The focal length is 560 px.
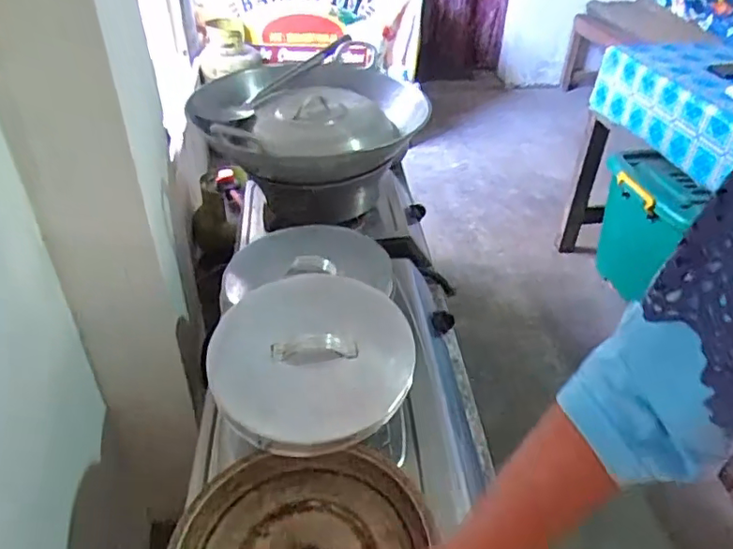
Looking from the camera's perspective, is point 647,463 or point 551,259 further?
point 551,259

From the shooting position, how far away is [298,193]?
3.349 feet

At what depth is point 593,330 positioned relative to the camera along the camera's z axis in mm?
1653

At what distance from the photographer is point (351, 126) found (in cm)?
105.0

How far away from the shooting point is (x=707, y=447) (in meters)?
0.345

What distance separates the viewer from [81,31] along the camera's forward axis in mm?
638

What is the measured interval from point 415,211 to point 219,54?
1.614m

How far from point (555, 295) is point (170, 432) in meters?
1.230

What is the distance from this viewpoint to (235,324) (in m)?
0.724

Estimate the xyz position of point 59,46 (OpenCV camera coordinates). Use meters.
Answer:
(-0.362, -0.269, 0.656)

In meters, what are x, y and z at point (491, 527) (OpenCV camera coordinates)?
(0.076, 0.154, 0.338)

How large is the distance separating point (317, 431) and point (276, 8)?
240.0 cm

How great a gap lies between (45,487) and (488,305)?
1222mm

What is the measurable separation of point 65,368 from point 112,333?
3.54 inches

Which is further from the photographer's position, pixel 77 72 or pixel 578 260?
pixel 578 260

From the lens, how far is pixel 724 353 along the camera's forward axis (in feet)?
0.930

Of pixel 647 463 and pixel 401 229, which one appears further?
pixel 401 229

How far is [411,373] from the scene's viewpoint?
702 millimetres

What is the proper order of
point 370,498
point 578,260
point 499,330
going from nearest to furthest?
1. point 370,498
2. point 499,330
3. point 578,260

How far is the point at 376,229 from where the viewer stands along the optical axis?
1.093 m

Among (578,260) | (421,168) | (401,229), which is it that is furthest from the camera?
(421,168)

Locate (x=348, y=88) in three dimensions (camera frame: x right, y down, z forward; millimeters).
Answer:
(-36, -366, 1094)

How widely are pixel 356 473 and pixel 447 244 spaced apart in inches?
53.18
